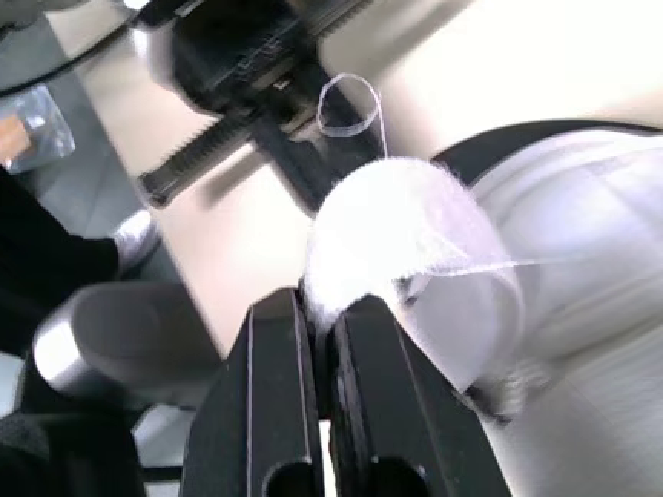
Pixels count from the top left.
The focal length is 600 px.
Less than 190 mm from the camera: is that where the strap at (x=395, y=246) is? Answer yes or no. Yes.
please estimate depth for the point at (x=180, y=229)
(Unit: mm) The depth is 255 mm.
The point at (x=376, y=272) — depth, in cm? Roughly 8.4 cm.
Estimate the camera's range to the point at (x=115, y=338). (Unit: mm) Looks like 383 mm.
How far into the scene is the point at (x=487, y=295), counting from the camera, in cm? I'd say 10.3 cm.
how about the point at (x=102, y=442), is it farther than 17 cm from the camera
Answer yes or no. Yes.
